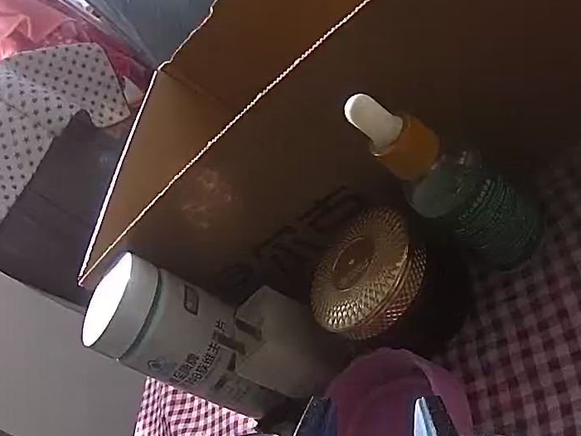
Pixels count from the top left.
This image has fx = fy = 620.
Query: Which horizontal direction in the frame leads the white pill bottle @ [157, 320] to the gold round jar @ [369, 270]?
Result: right
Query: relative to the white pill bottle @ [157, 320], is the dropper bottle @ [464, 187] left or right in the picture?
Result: right
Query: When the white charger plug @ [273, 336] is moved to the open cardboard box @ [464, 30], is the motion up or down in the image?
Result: up
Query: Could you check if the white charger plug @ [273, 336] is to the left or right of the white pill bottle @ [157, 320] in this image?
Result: right
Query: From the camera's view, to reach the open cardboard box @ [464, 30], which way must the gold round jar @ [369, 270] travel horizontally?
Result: right
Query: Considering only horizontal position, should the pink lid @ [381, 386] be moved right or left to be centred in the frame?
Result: left
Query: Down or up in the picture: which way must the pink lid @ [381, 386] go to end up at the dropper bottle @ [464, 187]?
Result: up
